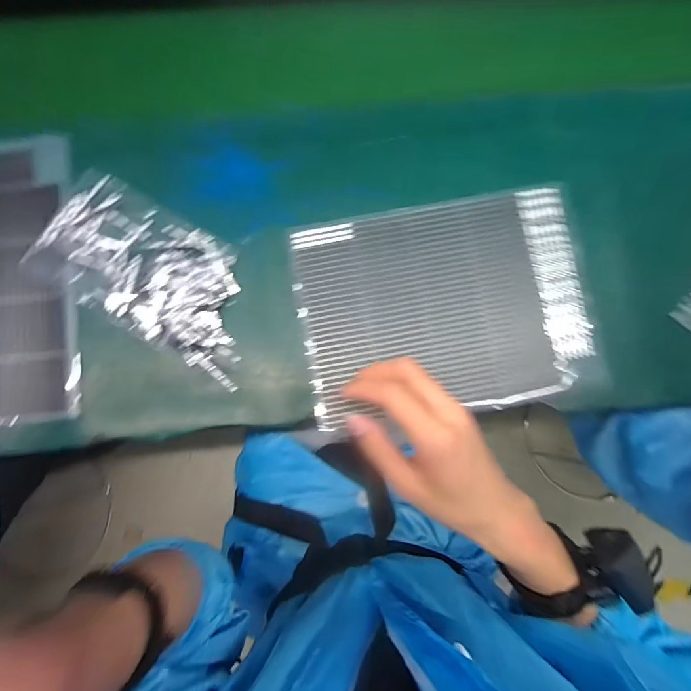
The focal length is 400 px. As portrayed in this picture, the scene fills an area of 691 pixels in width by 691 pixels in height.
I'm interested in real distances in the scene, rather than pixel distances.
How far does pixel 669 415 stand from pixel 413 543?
1.448 feet

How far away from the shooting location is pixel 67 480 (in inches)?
38.39

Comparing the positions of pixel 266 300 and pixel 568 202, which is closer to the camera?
pixel 266 300

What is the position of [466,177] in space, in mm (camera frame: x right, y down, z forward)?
(157, -218, 515)

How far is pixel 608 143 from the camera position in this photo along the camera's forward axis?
437 mm

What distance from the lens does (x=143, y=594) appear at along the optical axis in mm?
221

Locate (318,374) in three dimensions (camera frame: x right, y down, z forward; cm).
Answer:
(-2.8, 3.0, 41.7)

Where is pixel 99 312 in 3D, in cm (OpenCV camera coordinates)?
(-25.8, -3.5, 41.5)

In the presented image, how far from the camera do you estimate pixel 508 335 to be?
42.3 cm

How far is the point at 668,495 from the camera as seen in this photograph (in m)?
0.618

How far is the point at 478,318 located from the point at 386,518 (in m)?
0.257

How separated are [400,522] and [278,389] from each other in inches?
8.78

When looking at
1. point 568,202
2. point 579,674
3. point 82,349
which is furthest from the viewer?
point 568,202

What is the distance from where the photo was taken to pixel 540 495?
1.087 m

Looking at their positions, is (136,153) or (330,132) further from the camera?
(330,132)

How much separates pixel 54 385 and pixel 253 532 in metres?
0.291

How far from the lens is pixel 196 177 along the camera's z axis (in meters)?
0.445

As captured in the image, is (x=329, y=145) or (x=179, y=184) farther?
(x=329, y=145)

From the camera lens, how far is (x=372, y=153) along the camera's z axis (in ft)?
1.687

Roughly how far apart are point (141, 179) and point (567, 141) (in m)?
0.483

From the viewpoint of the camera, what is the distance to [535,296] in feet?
1.406

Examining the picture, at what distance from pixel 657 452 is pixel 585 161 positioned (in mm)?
450

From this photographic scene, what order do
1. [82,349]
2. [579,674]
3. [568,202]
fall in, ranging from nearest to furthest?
1. [579,674]
2. [82,349]
3. [568,202]
